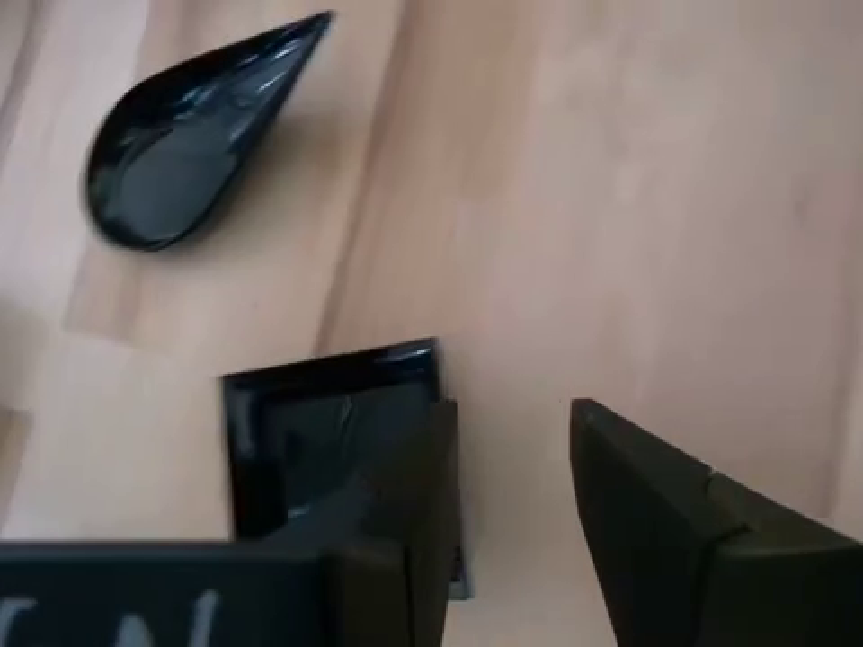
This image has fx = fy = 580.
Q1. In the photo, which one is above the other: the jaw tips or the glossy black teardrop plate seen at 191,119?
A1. The glossy black teardrop plate seen at 191,119.

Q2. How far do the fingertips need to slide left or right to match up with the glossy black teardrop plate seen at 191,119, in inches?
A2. Left 4in.

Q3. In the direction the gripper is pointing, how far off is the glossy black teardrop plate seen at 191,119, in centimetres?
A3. Approx. 9cm.

